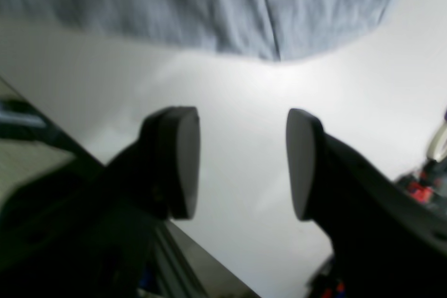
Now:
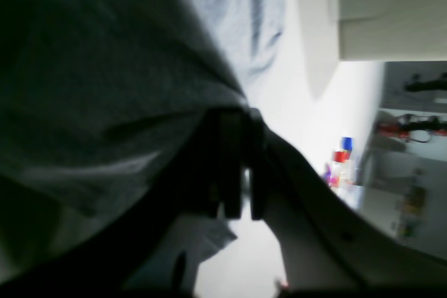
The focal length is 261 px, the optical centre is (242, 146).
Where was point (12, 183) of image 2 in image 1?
out of view
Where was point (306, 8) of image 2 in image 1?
out of view
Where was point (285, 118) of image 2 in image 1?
out of view
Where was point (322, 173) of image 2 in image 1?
out of view
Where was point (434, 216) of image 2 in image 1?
out of view
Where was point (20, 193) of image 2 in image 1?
out of view
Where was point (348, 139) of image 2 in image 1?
out of view
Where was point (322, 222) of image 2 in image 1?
on the gripper
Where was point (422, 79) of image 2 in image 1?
out of view
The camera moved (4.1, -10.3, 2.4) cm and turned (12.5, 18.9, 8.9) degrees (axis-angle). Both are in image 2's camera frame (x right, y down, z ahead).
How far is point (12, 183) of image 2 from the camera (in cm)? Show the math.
Same point in image 1: out of view, so can't triangulate
Estimated depth ≈ 14.0 cm
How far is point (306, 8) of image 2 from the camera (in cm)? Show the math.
Same point in image 1: out of view, so can't triangulate
Estimated depth ≈ 45.5 cm
